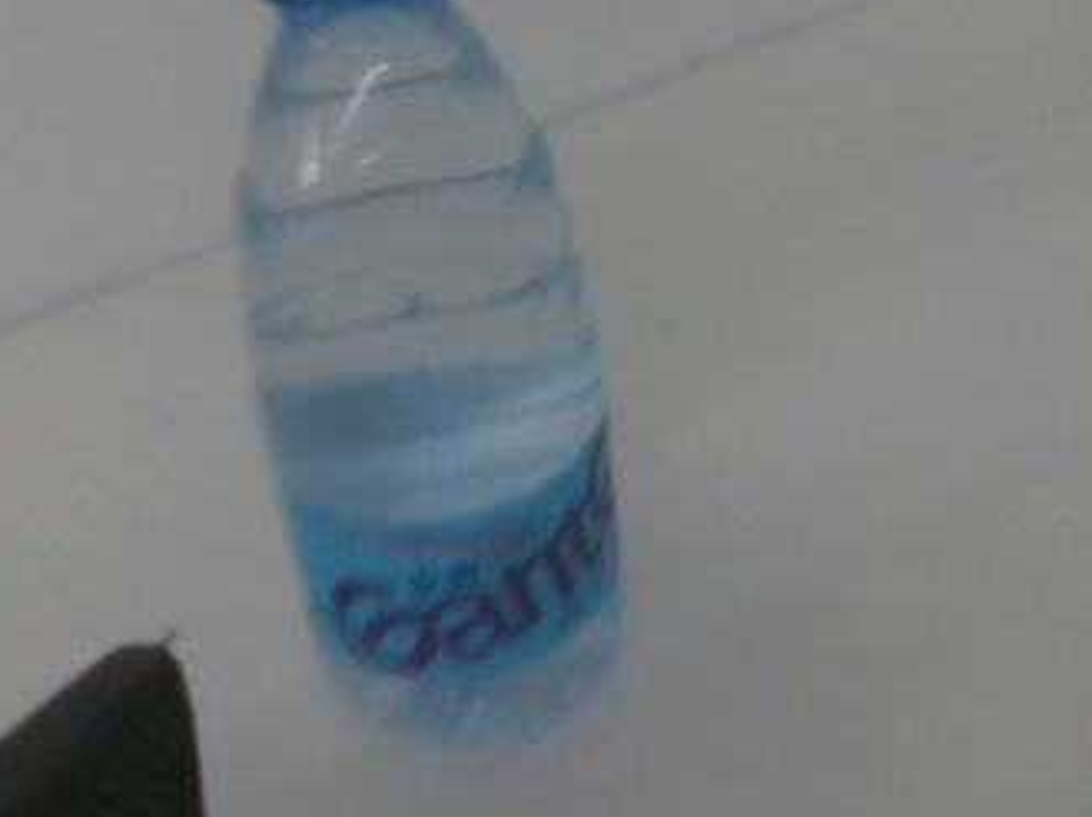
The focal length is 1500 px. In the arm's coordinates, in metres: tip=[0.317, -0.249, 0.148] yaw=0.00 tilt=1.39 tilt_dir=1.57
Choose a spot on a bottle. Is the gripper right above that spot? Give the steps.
Bottle: at (429, 327)
Going straight down, the gripper lands: below the picture
Offset right in the picture ≈ -0.035 m
Offset up in the picture ≈ 0.135 m
Picture right, in the arm's axes = (cos(yaw), sin(yaw)) = (cos(0.00), sin(0.00)) = (1.000, 0.000)
Picture up, in the arm's axes = (-sin(yaw), cos(yaw)) = (0.000, 1.000)
Move = offset right · picture right + offset up · picture up = -0.035 · (1.000, 0.000) + 0.135 · (0.000, 1.000) = (-0.035, 0.135) m
New position = tip + move = (0.317, -0.249) + (-0.035, 0.135) = (0.282, -0.114) m
Length of the move = √((-0.035)² + 0.135²) = 0.139 m
Lined up (within 0.02 m)? 0.139 ≥ 0.02, so no
